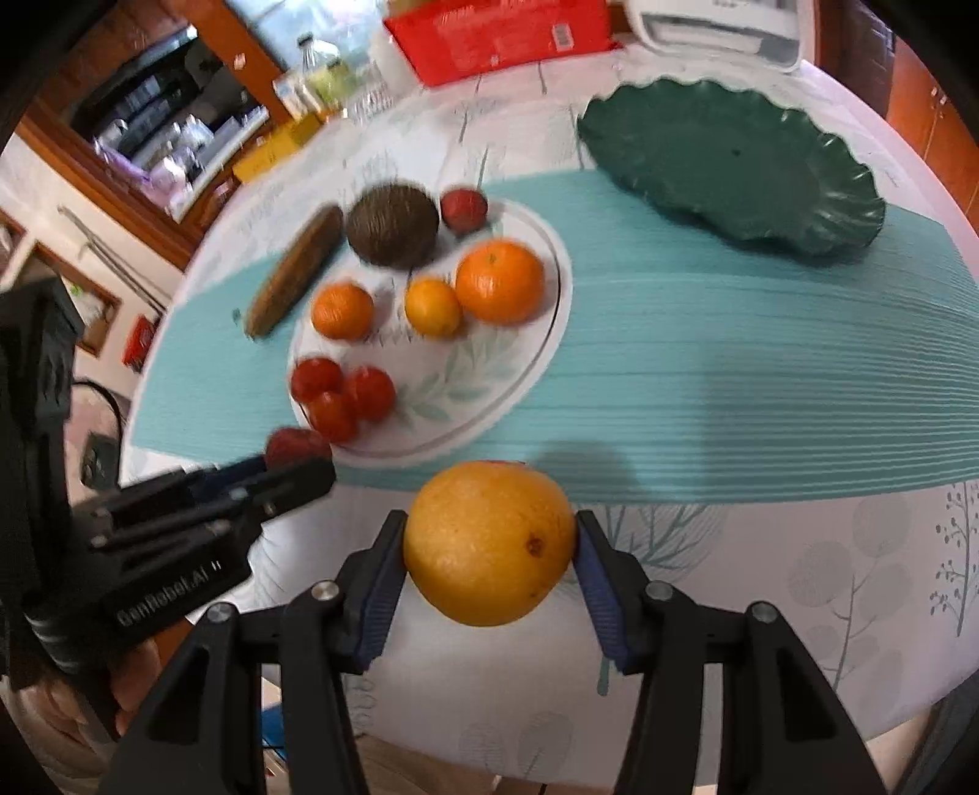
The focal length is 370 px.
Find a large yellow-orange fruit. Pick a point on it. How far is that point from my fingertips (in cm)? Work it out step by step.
Where the fingertips would meet: pixel (493, 523), depth ≈ 12.9 cm
Large yellow-orange fruit: pixel (489, 543), depth ≈ 9.1 cm
Forward = object depth − fingertip depth = 9.1 − 12.9 = -3.8 cm
Right of the fingertips ≈ -0.1 cm
Down from the fingertips ≈ -0.5 cm
Total distance = √(forward² + right² + down²) = √((-3.8)² + (-0.1)² + (-0.5)²) = 3.8 cm
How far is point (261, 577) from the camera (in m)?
0.194
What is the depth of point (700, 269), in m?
0.168
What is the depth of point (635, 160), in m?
0.193
